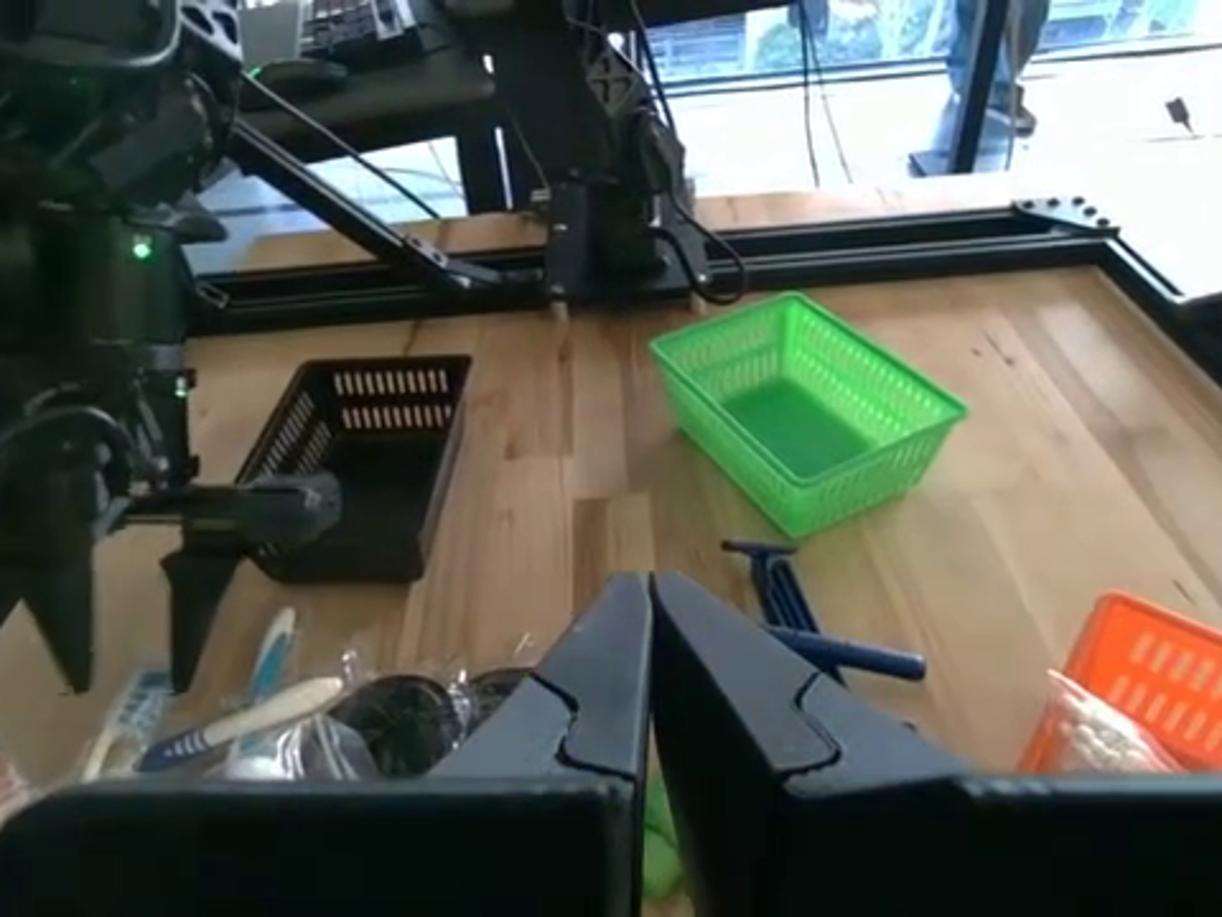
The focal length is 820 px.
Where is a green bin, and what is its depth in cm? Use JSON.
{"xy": [821, 421], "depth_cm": 50.8}
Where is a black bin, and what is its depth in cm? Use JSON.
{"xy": [367, 411], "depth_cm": 52.7}
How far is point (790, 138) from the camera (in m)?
2.990
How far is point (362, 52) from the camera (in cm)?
95.4
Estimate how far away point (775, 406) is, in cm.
52.3
